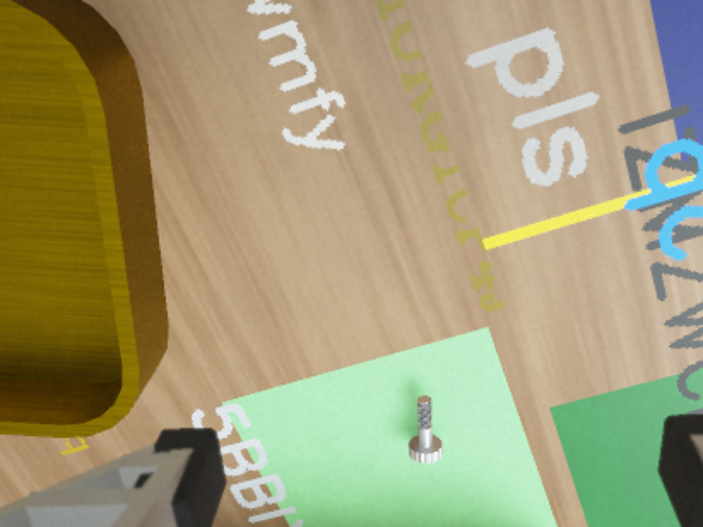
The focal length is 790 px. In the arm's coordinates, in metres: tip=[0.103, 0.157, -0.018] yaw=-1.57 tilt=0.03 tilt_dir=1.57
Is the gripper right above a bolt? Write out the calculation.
Bolt: at (425, 440)
Spot straight below the gripper: (444, 259)
Offset right in the image ≈ -0.006 m
Offset up in the image ≈ -0.051 m
Image right, in the arm's axes = (cos(yaw), sin(yaw)) = (cos(-1.57), sin(-1.57)) = (0.001, -1.000)
Image up, in the arm's axes = (-sin(yaw), cos(yaw)) = (1.000, 0.001)
Move = offset right * image right + offset up * image up = -0.006 * (0.001, -1.000) + (-0.051) * (1.000, 0.001) = (-0.051, 0.006) m
Goal = tip + move = (0.103, 0.157) + (-0.051, 0.006) = (0.052, 0.163) m
Distance to move = sqrt((-0.051)^2 + 0.006^2) = 0.051 m
Lined up (within 0.02 m)? 0.051 >= 0.02, so no
